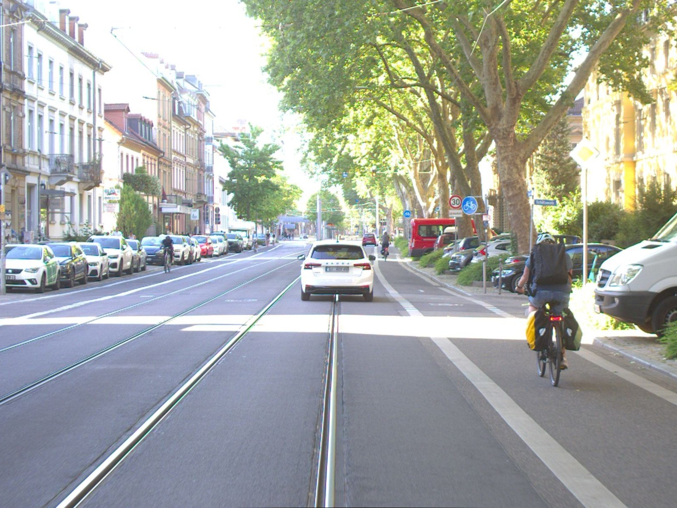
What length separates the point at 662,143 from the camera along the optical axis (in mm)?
78310

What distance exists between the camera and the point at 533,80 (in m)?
47.2

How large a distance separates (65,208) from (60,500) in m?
71.0

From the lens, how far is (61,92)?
3018 inches

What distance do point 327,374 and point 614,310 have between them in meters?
6.15

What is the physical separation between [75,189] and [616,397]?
200 feet

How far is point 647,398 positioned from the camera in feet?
48.6

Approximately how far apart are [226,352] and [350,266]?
14212mm

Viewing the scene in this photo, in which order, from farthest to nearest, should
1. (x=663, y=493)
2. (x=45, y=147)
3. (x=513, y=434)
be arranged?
(x=45, y=147)
(x=513, y=434)
(x=663, y=493)

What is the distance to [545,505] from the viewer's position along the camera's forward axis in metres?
8.67

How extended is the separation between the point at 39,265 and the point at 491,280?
47.4 feet

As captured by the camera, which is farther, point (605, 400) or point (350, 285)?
point (350, 285)

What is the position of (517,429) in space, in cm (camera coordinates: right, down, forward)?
(149, 145, 1205)

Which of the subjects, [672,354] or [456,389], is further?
[672,354]

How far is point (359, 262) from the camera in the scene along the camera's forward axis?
109 feet

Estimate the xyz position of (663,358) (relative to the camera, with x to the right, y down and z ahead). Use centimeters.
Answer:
(422, 135, 1879)

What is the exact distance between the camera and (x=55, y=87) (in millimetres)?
74518

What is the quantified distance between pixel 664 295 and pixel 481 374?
4.47 meters

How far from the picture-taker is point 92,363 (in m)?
17.8

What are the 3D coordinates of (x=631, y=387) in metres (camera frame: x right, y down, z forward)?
(3.21, 1.45, 15.90)

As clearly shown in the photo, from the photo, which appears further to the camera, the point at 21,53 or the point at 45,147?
the point at 45,147

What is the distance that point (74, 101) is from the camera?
79.8 meters

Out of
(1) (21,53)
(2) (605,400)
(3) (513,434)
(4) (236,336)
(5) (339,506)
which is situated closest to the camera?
(5) (339,506)
